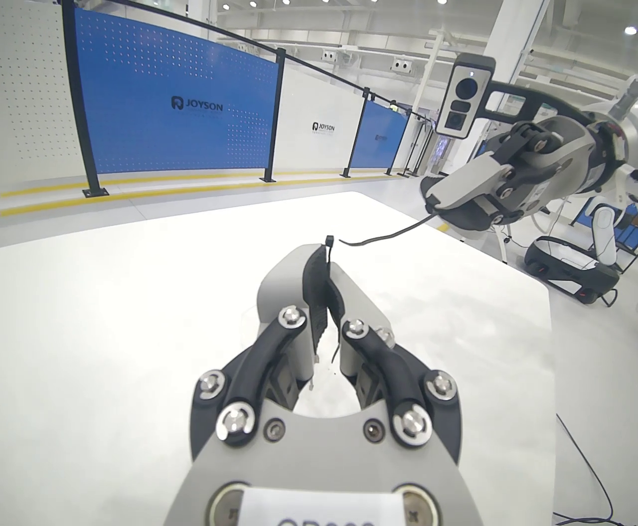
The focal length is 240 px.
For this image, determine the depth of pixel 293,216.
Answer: 51.5 cm.
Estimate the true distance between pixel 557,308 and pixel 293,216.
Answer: 233.8 cm.
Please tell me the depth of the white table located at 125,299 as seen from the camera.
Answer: 24.6 cm.
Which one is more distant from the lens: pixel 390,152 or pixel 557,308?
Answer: Pixel 390,152.
